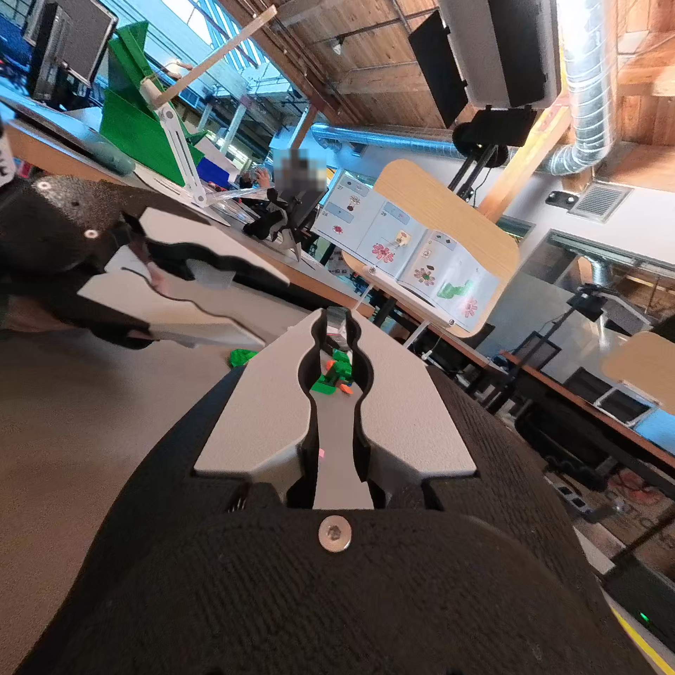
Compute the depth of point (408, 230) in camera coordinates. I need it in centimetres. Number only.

54.7

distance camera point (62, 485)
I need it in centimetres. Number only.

14.2

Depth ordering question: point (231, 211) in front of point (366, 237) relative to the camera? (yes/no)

no

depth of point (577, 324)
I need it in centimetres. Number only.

321.2

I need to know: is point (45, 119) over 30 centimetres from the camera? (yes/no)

yes

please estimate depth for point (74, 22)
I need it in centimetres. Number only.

118.6

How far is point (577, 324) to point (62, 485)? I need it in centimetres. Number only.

420.1

